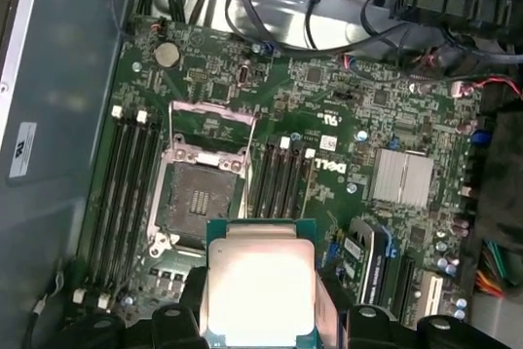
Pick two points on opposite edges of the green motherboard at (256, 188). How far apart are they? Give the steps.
True size ≈ 30.5 cm
Opposite edges: (97, 158), (459, 228)
Apparent size = √((459 − 97)² + (228 − 158)²) = 369 px
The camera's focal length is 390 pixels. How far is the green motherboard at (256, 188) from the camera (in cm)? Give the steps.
Depth = focal length × true size ÷ apparent size = 390 × 30.5 ÷ 369 = 32.2 cm
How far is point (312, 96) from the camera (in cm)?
32.3
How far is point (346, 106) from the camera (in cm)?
32.3
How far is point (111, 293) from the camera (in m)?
0.308
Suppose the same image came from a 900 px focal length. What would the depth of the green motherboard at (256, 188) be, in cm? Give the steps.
Depth = focal length × true size ÷ apparent size = 900 × 30.5 ÷ 369 = 74.4 cm
